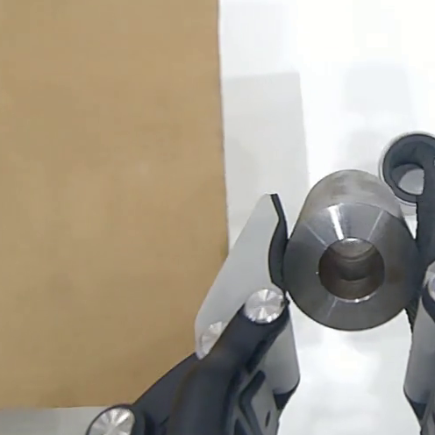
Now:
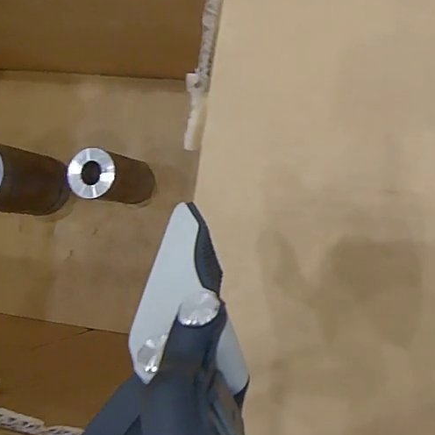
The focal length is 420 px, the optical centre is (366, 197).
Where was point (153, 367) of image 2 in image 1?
on the gripper
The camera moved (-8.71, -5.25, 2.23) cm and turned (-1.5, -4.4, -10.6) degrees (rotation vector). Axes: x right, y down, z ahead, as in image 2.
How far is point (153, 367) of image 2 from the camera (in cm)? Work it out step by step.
Match in image 1: it moves with the camera, so can't triangulate
Depth by eye ≈ 8.1 cm
